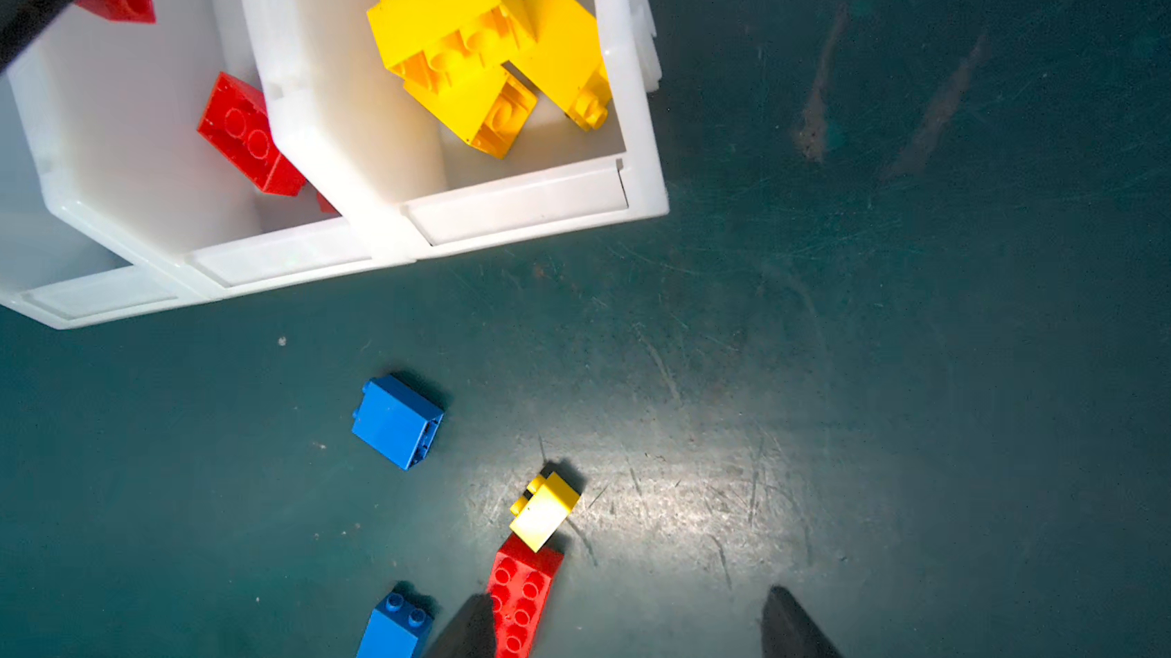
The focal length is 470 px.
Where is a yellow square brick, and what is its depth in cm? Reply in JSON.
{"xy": [483, 108], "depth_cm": 18.8}
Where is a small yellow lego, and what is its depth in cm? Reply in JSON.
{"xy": [548, 500], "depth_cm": 23.6}
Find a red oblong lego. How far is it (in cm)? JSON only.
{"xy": [234, 126], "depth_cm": 22.9}
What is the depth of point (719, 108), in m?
0.202
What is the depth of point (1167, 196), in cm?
17.3
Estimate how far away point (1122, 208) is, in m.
0.177
